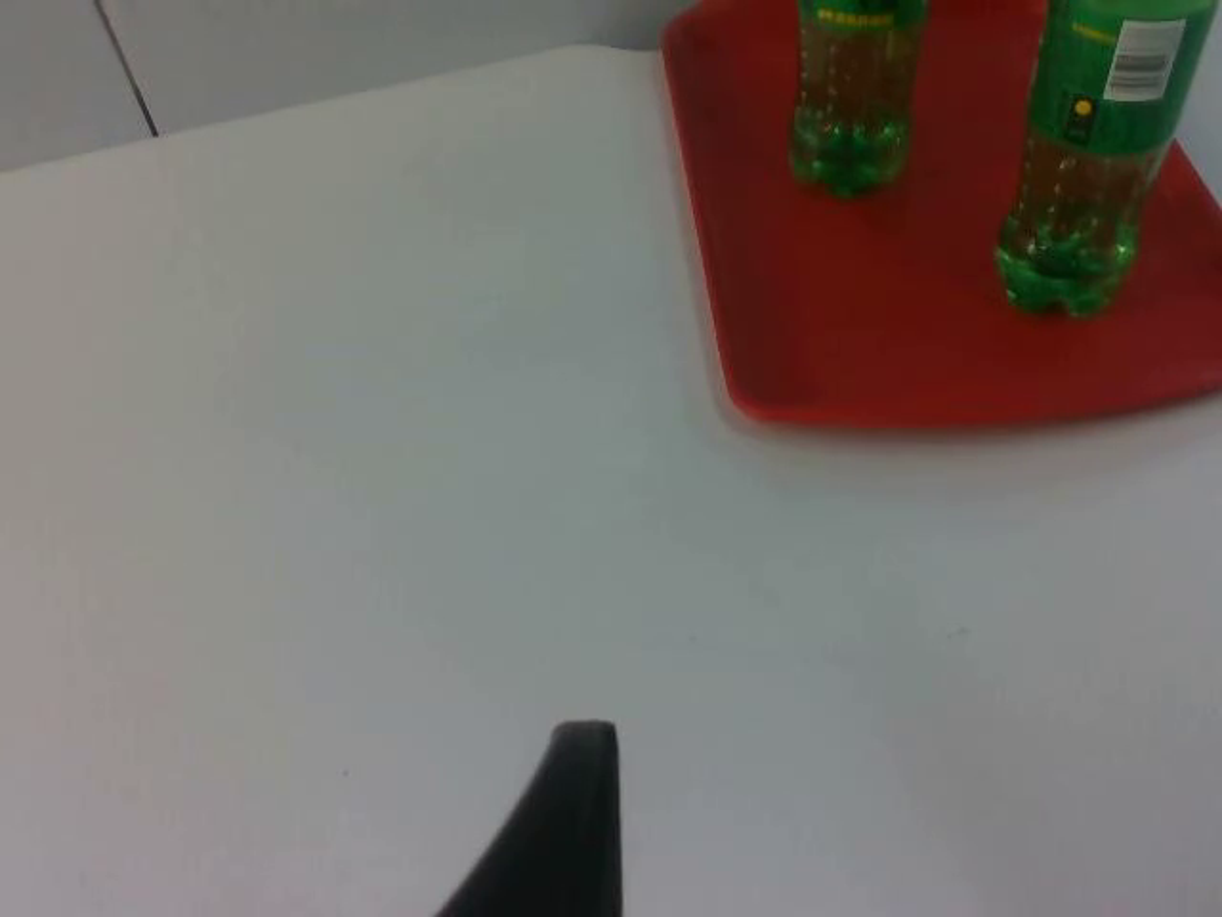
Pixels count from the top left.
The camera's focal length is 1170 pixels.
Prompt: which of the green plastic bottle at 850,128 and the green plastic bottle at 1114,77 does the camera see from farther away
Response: the green plastic bottle at 850,128

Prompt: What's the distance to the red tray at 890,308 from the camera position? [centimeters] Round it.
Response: 57 centimeters

